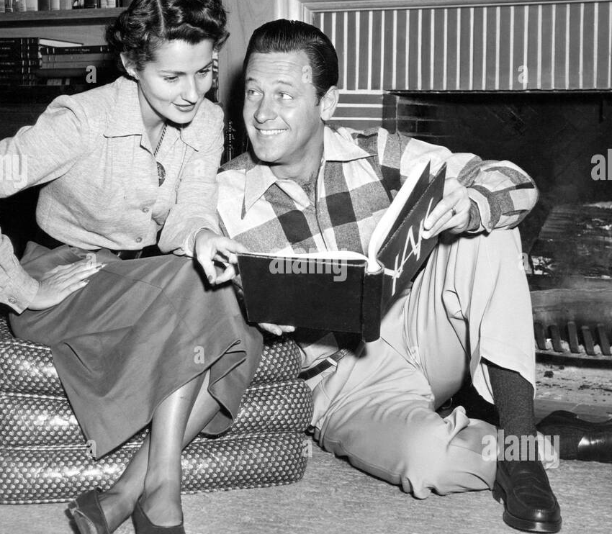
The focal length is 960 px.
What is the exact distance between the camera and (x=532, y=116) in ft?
9.15

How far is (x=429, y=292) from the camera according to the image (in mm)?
1957

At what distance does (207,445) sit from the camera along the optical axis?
188 cm

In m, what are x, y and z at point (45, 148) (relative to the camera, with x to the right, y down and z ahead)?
(-0.48, -0.22, 1.78)

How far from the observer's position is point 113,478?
1.80 m

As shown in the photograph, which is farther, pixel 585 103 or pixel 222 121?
pixel 585 103

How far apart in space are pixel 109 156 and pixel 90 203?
101mm

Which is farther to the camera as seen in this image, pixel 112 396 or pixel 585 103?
pixel 585 103

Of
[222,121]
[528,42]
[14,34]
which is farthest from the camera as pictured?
[14,34]

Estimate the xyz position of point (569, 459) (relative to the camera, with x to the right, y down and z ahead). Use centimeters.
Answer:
(59, 43, 215)

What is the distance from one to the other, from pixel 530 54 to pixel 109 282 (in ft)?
4.28

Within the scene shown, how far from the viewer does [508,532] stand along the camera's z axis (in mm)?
1720

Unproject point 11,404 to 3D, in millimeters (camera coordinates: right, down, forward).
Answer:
(-548, 256, 1786)

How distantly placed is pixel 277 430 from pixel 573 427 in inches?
27.0

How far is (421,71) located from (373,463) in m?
1.14

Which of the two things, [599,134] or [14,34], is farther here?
[14,34]

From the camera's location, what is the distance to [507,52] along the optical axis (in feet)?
8.17

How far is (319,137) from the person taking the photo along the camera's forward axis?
1.92 metres

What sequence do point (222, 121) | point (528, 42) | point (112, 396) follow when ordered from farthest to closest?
point (528, 42) → point (222, 121) → point (112, 396)

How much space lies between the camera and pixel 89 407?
1.74 metres

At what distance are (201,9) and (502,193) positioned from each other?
67 centimetres

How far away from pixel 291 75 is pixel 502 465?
0.84 meters

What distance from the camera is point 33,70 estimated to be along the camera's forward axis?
2776mm
